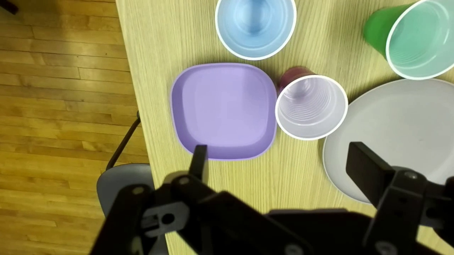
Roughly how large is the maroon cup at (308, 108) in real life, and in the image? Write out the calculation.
True span ≈ 10.6 cm
Edges: (296, 138), (322, 75)
Span in pixels = √((322 − 296)² + (138 − 75)²) = 68 px
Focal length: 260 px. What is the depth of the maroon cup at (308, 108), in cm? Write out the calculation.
Depth = focal length × true span / span in pixels = 260 × 10.6 / 68 = 40.5 cm
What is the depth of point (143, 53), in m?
0.453
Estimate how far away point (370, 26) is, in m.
0.373
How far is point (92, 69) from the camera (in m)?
1.309
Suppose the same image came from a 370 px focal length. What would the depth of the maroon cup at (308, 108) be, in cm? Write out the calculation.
Depth = focal length × true span / span in pixels = 370 × 10.6 / 68 = 57.7 cm
